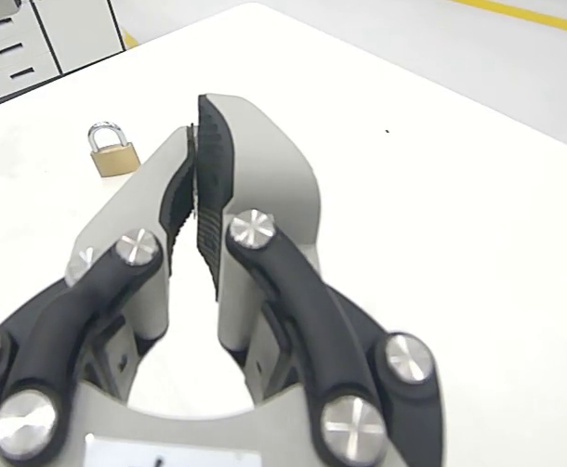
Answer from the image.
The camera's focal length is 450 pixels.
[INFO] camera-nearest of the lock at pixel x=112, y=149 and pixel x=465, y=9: lock at pixel x=112, y=149
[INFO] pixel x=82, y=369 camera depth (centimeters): 7.0
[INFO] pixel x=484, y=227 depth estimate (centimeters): 34.9
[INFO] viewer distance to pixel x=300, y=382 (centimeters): 7.7
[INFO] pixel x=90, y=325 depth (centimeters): 7.3
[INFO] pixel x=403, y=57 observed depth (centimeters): 189.0
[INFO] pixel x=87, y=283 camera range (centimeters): 7.6
